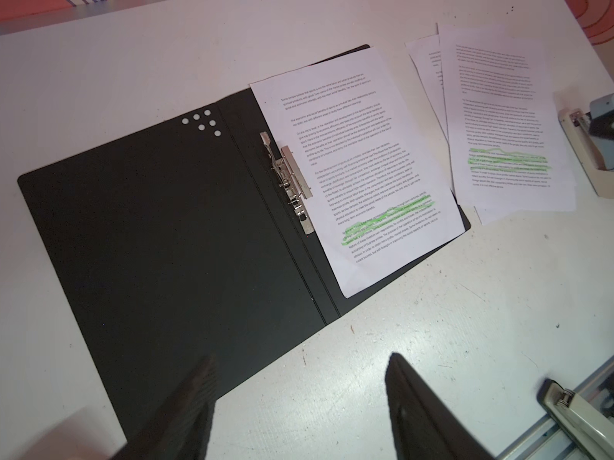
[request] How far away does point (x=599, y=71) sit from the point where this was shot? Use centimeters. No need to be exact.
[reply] About 50 centimeters.
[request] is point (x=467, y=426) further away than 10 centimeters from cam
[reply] yep
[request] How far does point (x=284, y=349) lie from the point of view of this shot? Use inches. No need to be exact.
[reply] Roughly 12 inches from the viewpoint.
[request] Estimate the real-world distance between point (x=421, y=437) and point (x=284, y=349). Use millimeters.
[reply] Approximately 254 millimeters.
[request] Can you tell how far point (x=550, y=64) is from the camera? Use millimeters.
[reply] It's roughly 479 millimeters from the lens.
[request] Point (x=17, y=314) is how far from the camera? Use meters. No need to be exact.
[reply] Depth: 0.26 meters.
